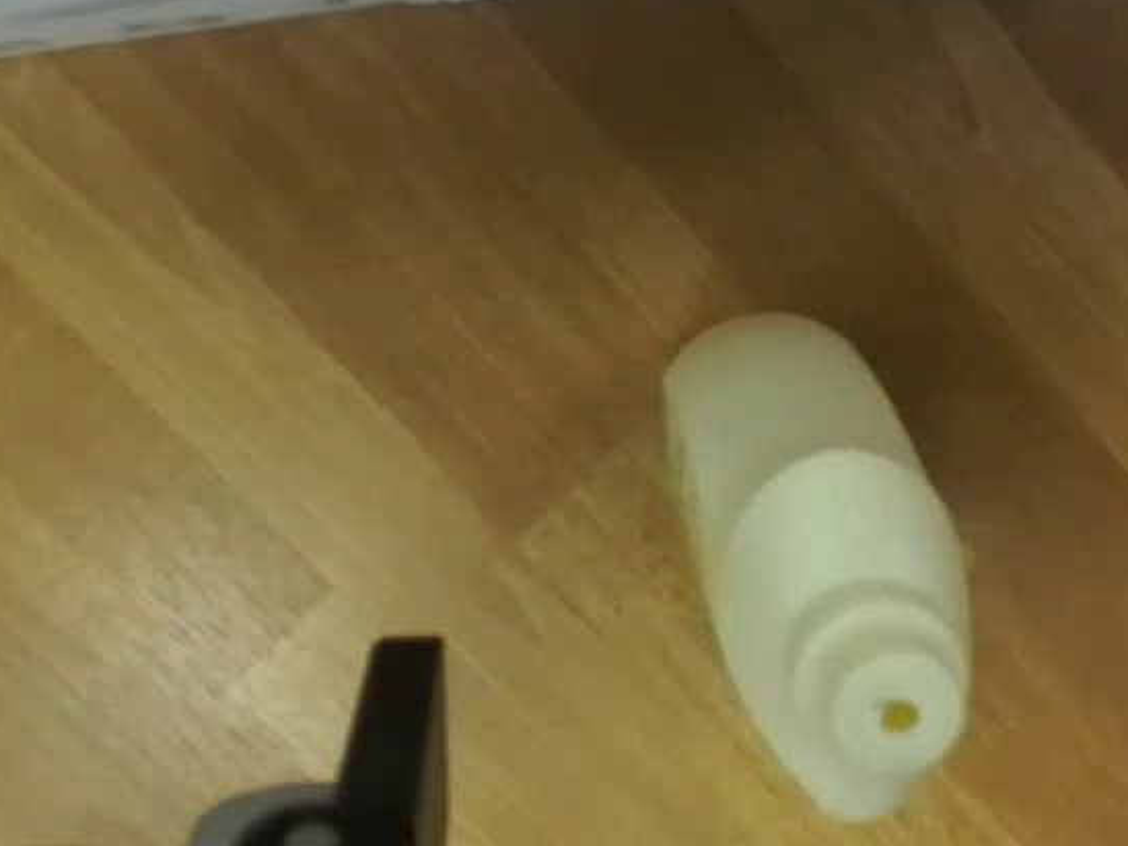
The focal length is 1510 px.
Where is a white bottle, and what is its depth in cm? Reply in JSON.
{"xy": [818, 546], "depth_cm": 15.8}
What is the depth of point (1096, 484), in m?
0.237
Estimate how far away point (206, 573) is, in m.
0.238
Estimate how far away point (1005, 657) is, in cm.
24.5
